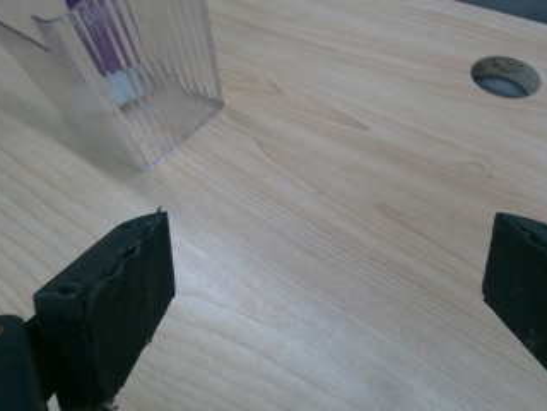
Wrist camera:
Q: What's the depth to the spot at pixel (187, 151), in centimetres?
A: 25.6 cm.
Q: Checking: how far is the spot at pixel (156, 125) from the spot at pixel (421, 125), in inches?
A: 6.9 in.
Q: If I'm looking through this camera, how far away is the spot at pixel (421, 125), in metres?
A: 0.250 m.
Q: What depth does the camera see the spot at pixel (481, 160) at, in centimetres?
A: 22.9 cm.
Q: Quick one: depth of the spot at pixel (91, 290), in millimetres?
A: 63 mm.
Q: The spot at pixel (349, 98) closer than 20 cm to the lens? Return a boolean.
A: False
